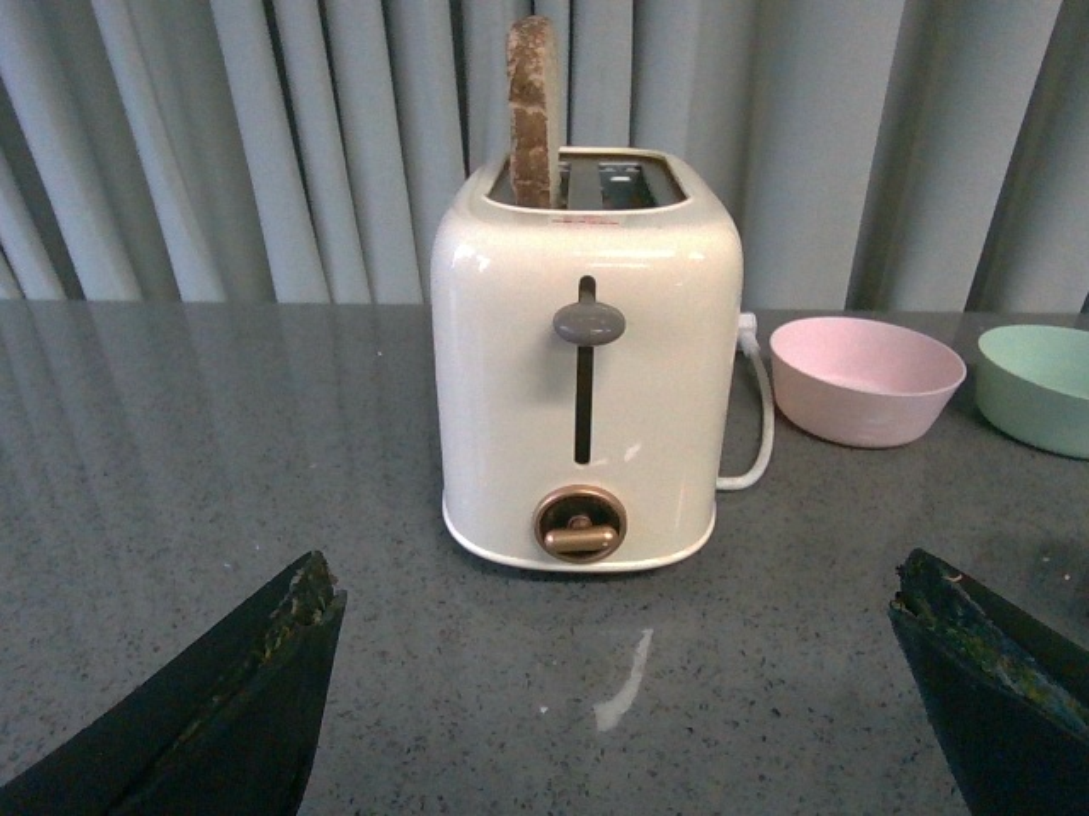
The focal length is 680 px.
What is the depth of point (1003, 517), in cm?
36.0
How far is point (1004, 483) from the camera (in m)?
0.39
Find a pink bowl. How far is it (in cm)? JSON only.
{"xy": [860, 369], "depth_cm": 48.3}
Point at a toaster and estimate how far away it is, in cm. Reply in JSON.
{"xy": [584, 315], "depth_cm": 23.2}
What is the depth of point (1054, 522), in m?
0.36
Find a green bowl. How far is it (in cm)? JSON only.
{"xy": [1049, 420], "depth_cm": 40.7}
